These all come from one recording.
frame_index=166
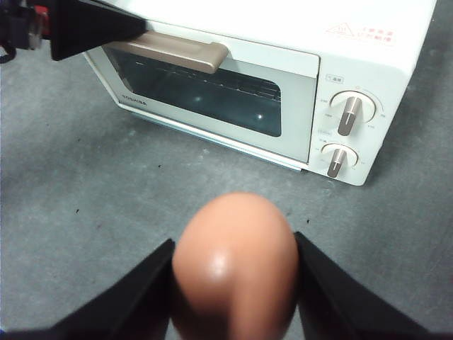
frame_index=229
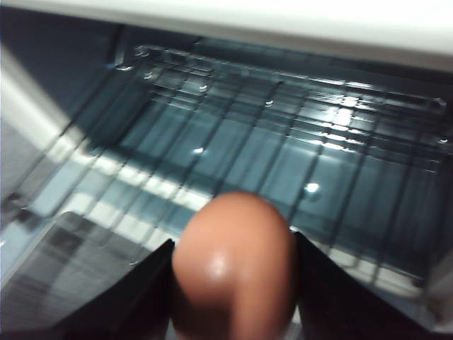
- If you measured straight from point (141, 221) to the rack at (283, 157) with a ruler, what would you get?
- 13.2 centimetres.
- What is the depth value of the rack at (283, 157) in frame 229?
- 25.9 centimetres.
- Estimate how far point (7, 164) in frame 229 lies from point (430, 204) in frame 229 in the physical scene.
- 40.1 centimetres.
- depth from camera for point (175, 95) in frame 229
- 31.4 centimetres.
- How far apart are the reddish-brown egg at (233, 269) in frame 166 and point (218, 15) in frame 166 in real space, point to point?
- 24.0 centimetres.
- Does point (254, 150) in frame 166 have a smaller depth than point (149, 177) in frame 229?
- No.
